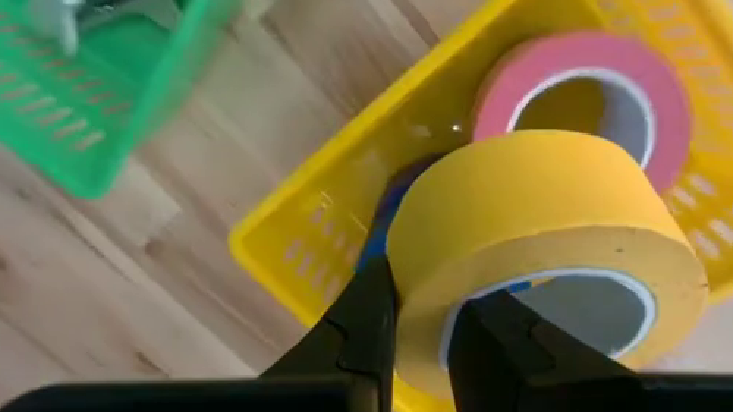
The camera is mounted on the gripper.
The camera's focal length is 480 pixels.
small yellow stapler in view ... no
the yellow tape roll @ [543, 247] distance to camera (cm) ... 7.8
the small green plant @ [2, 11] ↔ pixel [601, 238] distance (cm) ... not visible
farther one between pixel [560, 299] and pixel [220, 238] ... pixel [220, 238]
